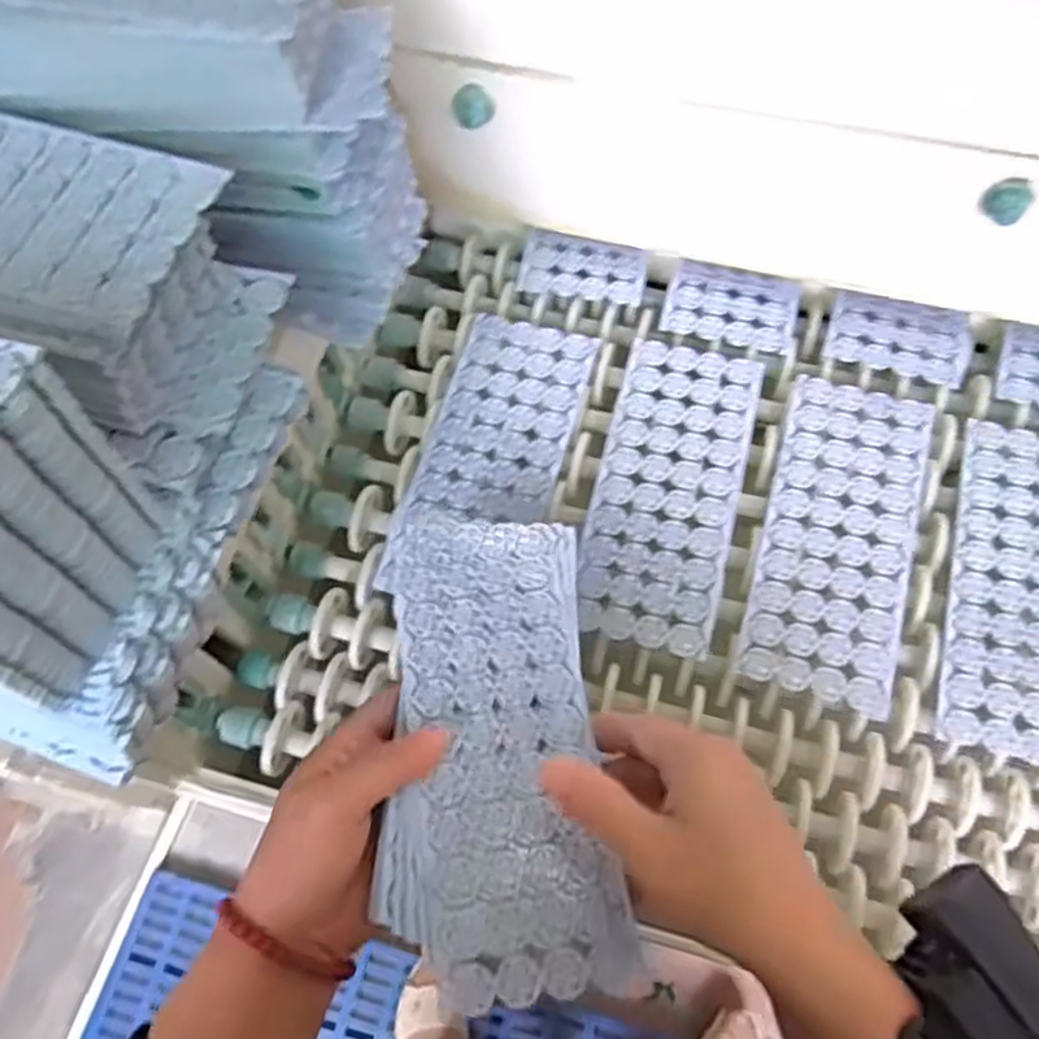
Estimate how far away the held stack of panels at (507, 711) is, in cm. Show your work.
Edge pixels: (440, 510), (517, 1008)
Real size ≈ 23.3 cm
Apparent size = √((517 - 440)² + (1008 - 510)²) = 504 px
Focal length ≈ 880 px
Depth = focal length · real size / apparent size = 880 · 23.3 / 504 = 40.7 cm
